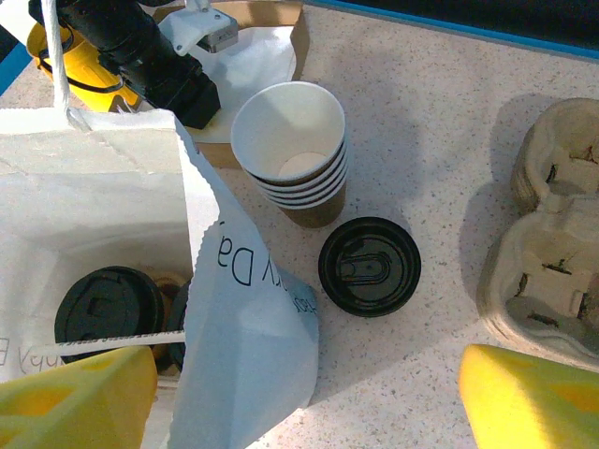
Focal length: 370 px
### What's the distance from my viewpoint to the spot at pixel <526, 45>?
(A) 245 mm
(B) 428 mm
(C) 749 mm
(B)

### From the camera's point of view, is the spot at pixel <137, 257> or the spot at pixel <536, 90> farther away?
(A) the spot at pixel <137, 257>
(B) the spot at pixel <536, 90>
(B)

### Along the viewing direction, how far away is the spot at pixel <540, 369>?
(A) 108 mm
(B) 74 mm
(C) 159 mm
(B)

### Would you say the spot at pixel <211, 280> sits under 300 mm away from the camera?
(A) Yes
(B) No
(A)

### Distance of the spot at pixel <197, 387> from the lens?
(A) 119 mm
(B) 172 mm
(A)

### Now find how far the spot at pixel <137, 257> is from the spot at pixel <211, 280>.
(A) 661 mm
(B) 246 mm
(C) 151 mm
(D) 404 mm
(B)

